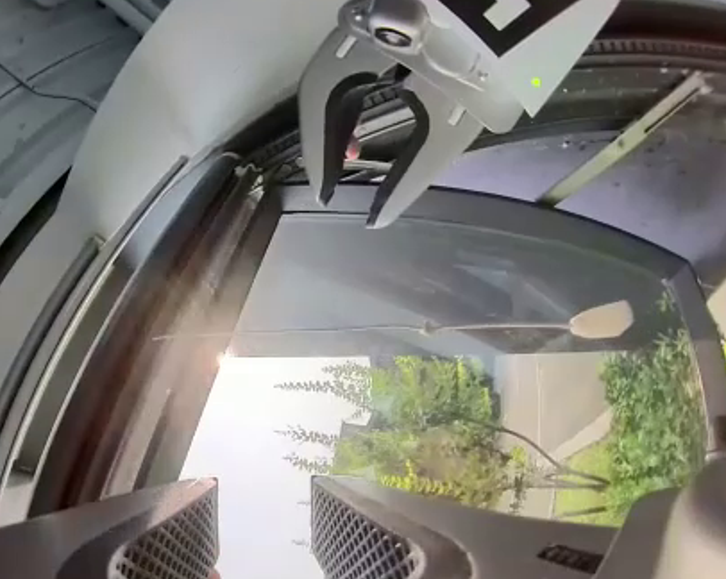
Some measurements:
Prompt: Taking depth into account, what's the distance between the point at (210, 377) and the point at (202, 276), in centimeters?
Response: approximately 12.3 cm

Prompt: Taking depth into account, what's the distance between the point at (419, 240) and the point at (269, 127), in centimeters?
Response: approximately 28.7 cm

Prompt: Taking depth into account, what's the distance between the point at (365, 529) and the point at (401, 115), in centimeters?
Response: approximately 41.1 cm

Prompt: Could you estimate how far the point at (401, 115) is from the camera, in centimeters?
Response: approximately 34.4 cm

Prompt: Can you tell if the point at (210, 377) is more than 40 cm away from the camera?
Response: no

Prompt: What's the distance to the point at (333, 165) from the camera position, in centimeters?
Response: approximately 17.8 cm

